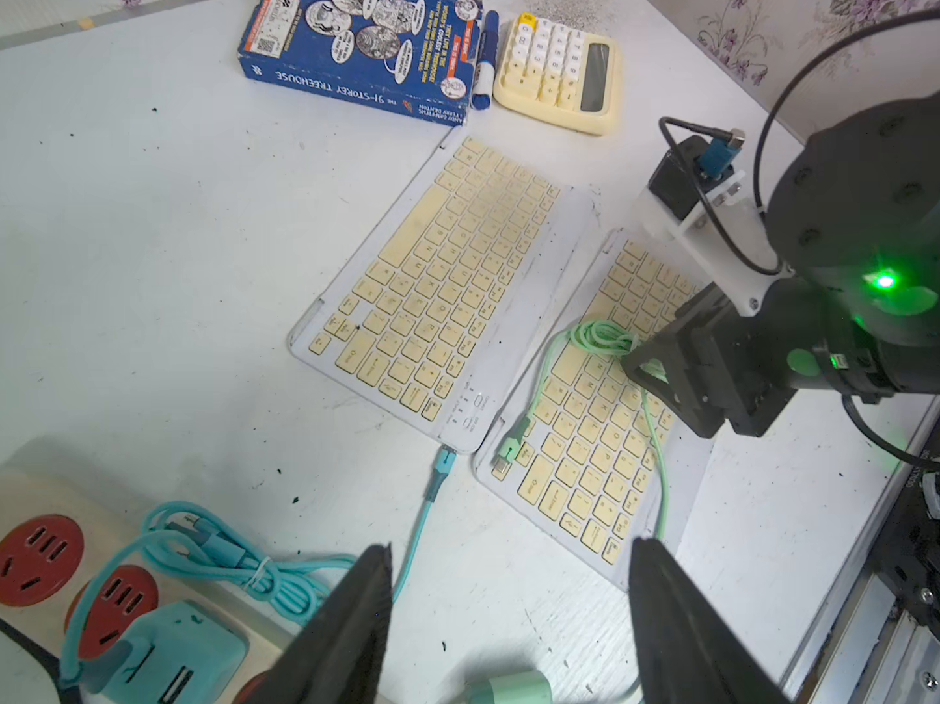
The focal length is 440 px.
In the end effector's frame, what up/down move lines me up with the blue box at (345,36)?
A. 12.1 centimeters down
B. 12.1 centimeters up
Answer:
B. 12.1 centimeters up
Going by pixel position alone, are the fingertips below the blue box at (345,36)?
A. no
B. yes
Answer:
B. yes
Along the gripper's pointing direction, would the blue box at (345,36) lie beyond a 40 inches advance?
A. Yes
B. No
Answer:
B. No
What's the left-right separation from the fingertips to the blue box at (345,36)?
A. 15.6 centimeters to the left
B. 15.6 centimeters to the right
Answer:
A. 15.6 centimeters to the left
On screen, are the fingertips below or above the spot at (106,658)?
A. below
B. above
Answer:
B. above
